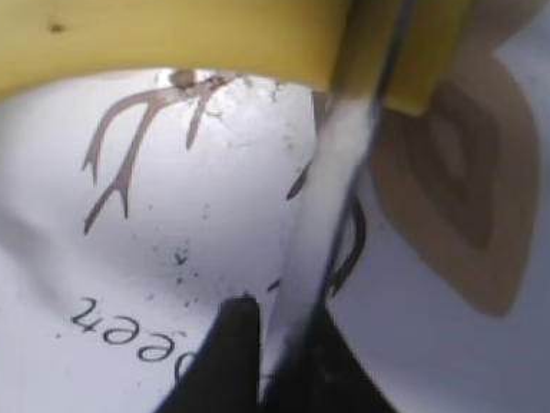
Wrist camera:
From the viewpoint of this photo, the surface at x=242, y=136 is 157 mm away.
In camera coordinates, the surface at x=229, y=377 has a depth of 92 mm.
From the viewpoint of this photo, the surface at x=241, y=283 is 167 mm away.
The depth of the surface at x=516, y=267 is 162 mm.
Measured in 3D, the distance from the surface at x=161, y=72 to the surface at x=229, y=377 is 84 mm.
